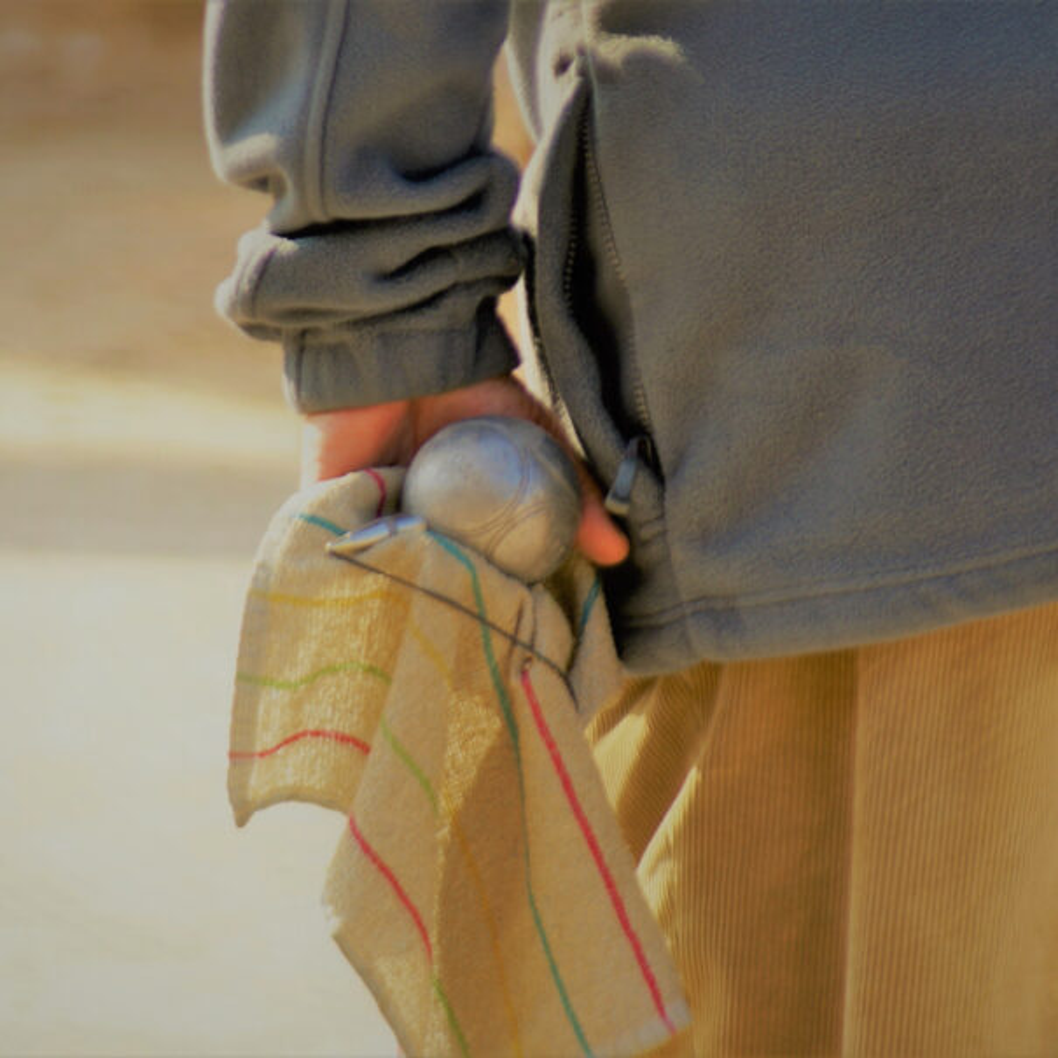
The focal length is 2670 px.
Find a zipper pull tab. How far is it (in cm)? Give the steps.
Position in the image: (626, 476)
Edge pixels: (614, 515), (642, 434)
Apparent size = sqrt((642 - 614)^2 + (515 - 434)^2) = 86 px
Actual size ≈ 3.6 cm
Distance from the camera = focal length * actual size / apparent size = 2670 * 3.6 / 86 = 111.8 cm
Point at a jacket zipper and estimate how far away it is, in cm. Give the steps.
Position in the image: (639, 397)
Edge pixels: (583, 114), (625, 516)
Apparent size = sqrt((625 - 583)^2 + (516 - 114)^2) = 404 px
Actual size ≈ 17.0 cm
Distance from the camera = focal length * actual size / apparent size = 2670 * 17.0 / 404 = 112.4 cm
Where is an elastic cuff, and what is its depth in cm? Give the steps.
Position in the image: (392, 364)
Edge pixels: (285, 376), (515, 348)
Apparent size = sqrt((515 - 285)^2 + (376 - 348)^2) = 232 px
Actual size ≈ 9.7 cm
Distance from the camera = focal length * actual size / apparent size = 2670 * 9.7 / 232 = 111.6 cm
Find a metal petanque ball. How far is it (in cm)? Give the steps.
Position in the image: (499, 492)
Edge pixels: (420, 448), (574, 535)
Apparent size = sqrt((574 - 420)^2 + (535 - 448)^2) = 177 px
Actual size ≈ 7.3 cm
Distance from the camera = focal length * actual size / apparent size = 2670 * 7.3 / 177 = 110.1 cm
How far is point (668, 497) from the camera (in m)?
1.12
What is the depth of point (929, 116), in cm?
107.0
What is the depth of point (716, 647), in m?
1.11
